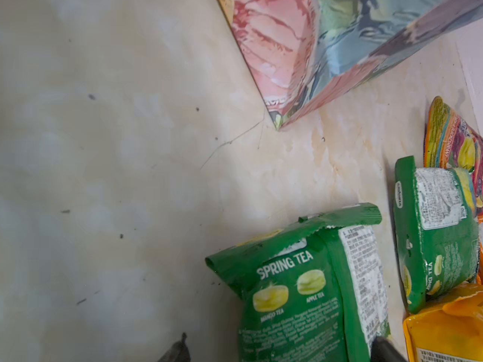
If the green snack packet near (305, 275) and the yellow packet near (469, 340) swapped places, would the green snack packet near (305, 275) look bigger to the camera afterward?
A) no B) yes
A)
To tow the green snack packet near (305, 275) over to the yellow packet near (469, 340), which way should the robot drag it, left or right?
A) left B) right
B)
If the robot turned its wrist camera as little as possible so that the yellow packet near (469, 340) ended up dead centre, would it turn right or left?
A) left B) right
B)
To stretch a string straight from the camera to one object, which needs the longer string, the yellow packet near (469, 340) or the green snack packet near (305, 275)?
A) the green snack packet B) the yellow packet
B)
